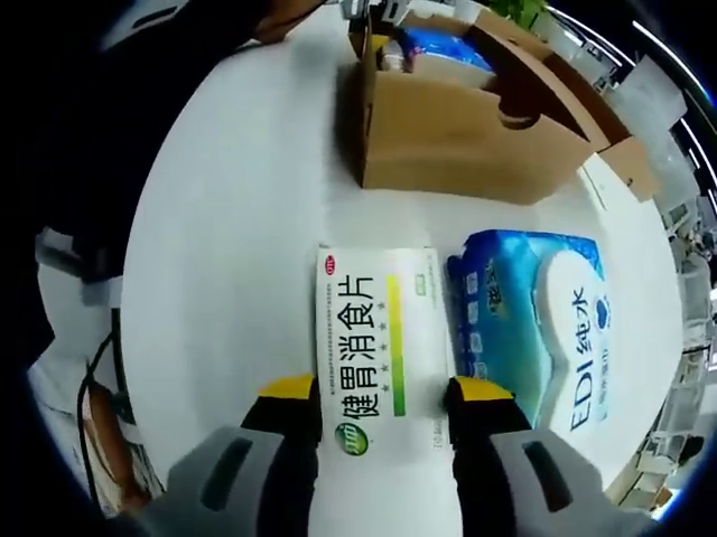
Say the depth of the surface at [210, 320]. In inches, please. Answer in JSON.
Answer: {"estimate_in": 5}
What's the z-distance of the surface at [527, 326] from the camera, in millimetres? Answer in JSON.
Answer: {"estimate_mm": 91}
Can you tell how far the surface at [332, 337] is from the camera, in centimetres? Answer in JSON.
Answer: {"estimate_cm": 11}
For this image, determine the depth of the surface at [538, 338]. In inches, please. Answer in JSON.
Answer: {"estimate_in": 3}
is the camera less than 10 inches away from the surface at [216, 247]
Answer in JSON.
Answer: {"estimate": true}
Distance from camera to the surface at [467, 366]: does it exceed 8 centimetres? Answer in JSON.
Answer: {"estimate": true}
